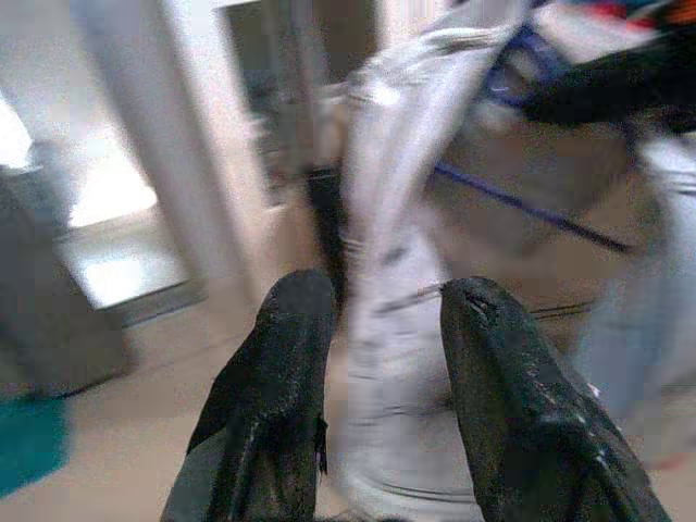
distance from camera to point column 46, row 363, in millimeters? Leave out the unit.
955

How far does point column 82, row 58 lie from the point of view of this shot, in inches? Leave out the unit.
35.3

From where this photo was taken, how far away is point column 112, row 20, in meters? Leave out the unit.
0.840

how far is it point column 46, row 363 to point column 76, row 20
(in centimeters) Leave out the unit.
71.0

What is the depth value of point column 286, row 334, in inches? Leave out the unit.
2.9

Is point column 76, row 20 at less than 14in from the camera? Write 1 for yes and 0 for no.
0

